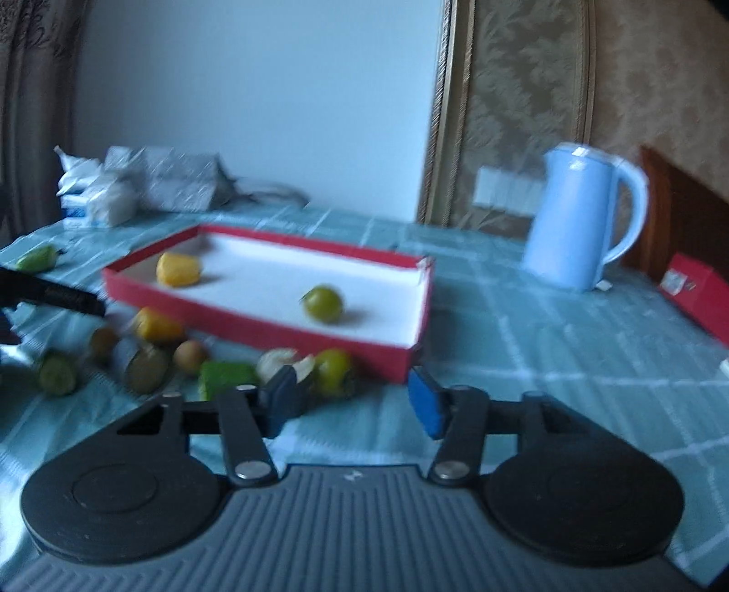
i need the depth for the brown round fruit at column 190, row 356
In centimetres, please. 21.6 cm
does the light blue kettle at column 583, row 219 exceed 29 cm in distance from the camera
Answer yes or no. yes
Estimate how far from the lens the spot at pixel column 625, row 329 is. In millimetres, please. 364 mm
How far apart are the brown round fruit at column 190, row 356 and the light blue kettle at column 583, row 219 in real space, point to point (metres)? 0.561 m
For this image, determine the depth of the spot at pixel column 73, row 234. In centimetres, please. 45.4 cm
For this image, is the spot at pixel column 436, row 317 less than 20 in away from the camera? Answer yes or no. yes
